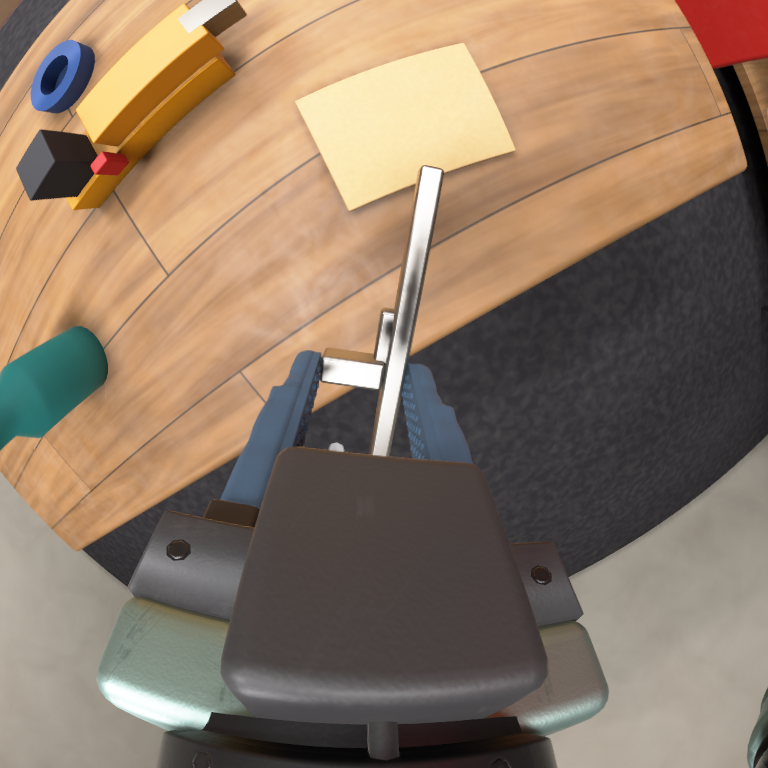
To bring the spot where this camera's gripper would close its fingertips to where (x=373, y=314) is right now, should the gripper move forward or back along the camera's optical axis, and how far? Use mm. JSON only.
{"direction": "forward", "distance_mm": 196}

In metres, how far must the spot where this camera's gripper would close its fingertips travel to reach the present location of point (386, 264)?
0.207

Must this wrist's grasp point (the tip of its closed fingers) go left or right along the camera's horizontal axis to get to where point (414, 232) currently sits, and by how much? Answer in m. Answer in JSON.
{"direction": "right", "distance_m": 0.023}

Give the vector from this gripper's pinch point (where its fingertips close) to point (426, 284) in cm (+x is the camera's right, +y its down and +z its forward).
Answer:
(5.4, -9.6, 18.3)

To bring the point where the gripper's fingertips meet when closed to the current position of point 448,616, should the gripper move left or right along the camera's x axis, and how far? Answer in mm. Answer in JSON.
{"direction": "right", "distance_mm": 16}

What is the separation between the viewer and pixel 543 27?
0.704 feet

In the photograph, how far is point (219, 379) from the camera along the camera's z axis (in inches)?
15.43

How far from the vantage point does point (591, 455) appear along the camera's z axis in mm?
1413

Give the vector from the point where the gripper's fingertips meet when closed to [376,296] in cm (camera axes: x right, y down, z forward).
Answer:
(0.2, -8.4, 18.7)

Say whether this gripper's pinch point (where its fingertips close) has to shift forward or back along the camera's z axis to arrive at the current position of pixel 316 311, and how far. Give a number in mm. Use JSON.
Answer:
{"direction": "forward", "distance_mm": 192}

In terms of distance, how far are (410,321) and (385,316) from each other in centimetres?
1.2

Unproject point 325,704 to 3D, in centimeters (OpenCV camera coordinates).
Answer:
(-0.5, 2.7, 2.1)

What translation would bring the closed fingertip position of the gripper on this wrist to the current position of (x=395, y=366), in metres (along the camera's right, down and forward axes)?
(0.015, -0.003, -0.006)

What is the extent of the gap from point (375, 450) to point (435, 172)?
13.5 cm

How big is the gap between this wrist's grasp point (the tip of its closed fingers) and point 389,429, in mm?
32

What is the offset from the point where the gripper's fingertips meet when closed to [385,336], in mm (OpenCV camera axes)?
(11, -17, -8)

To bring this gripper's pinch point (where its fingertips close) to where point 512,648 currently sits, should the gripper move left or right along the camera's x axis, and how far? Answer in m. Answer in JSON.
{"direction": "right", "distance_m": 0.022}

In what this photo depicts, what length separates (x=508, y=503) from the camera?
1.515m

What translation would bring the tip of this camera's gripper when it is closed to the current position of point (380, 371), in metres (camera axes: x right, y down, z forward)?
(0.009, -0.001, -0.005)
